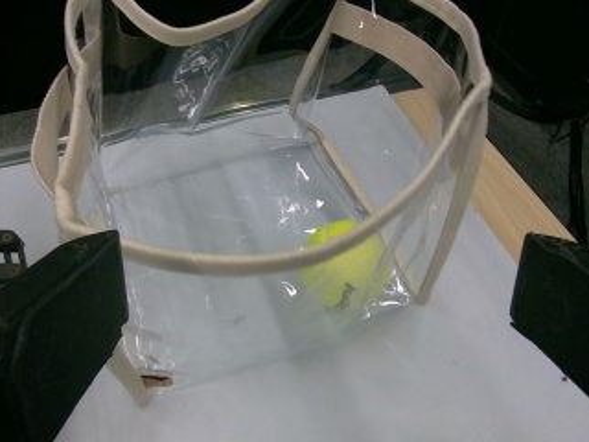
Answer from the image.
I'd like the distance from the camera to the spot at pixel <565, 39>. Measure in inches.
49.9
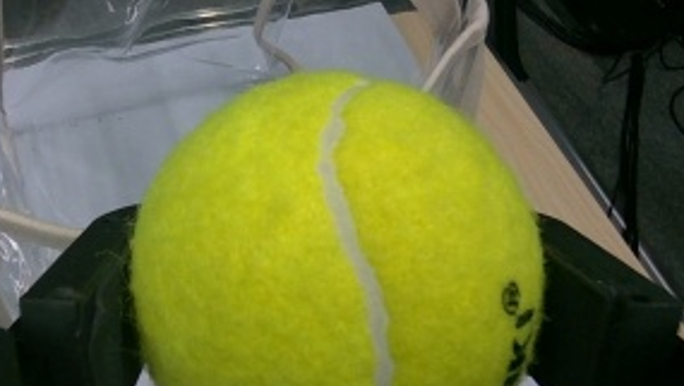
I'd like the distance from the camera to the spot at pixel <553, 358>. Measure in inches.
3.3
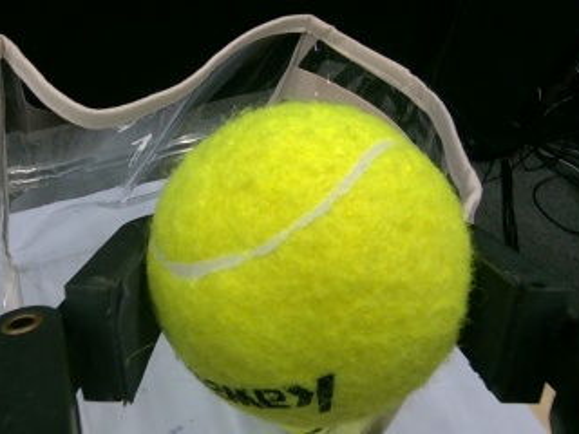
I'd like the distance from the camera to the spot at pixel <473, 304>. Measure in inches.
3.3
